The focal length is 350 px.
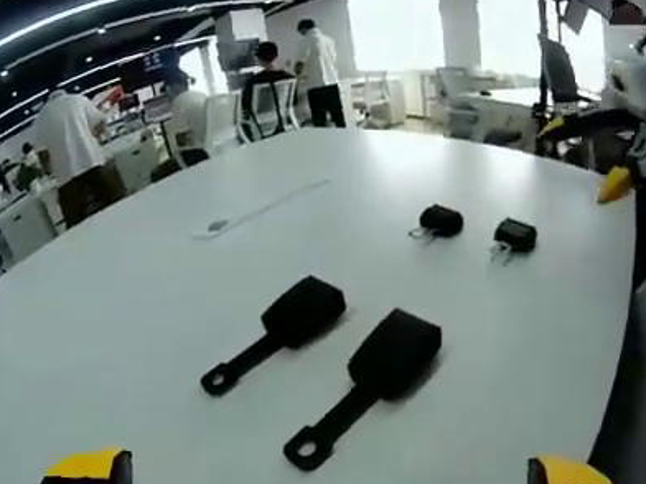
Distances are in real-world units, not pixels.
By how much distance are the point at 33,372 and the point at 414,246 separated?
515 millimetres

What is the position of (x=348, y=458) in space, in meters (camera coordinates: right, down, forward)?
(0.017, 0.144, 0.201)

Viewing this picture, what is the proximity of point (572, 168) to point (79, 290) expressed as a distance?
3.015 ft

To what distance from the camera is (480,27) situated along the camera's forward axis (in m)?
3.160

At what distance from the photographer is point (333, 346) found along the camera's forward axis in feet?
0.958

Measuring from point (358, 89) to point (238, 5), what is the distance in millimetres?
2382

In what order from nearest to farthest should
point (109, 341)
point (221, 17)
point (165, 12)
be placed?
point (109, 341)
point (165, 12)
point (221, 17)

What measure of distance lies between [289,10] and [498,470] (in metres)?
5.903

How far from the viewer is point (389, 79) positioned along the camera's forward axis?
4.119 metres

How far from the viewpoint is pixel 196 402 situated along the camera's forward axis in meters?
0.259

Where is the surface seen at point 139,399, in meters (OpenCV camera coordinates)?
(-0.172, 0.139, 0.267)

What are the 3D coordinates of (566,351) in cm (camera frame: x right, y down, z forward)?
(21.0, 8.7, 23.7)

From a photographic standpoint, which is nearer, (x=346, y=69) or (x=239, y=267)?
(x=239, y=267)

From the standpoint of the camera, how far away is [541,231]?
393mm

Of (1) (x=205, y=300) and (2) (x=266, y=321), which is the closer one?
(2) (x=266, y=321)

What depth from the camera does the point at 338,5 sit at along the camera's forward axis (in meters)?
4.141

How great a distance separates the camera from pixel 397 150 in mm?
717

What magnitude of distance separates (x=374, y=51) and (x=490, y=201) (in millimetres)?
4499

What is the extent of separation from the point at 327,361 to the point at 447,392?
0.337 feet

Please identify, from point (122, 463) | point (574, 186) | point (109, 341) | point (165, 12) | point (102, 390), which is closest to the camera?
point (122, 463)

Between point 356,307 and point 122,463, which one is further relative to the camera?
point 356,307

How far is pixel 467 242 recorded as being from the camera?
1.287 ft

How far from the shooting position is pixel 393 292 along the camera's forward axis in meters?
0.340
